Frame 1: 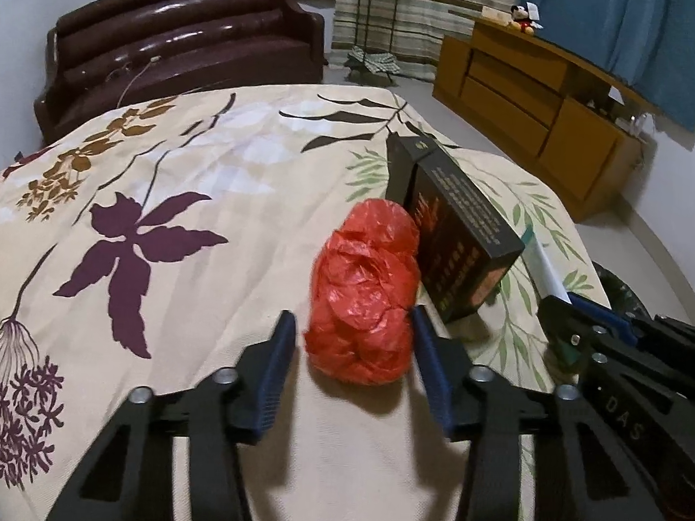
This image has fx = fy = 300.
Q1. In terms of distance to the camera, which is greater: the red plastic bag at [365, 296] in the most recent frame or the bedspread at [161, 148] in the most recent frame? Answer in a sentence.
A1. The bedspread is further away.

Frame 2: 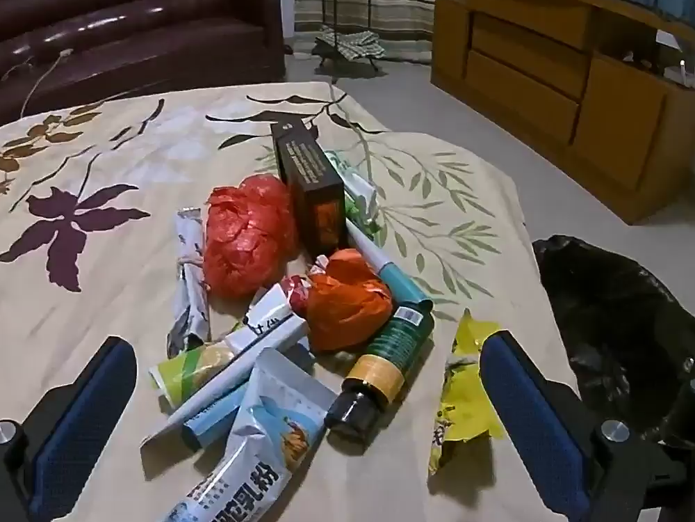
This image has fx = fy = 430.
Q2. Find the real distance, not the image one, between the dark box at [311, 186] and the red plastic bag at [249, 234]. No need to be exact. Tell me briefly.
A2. About 41 millimetres, straight-line.

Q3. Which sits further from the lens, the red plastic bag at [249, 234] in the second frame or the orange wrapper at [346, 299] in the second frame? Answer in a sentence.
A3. It's the red plastic bag.

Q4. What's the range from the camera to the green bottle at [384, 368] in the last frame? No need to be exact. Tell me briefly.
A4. About 168 millimetres.

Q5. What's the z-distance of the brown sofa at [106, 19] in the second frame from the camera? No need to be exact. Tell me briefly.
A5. Estimated at 1890 millimetres.

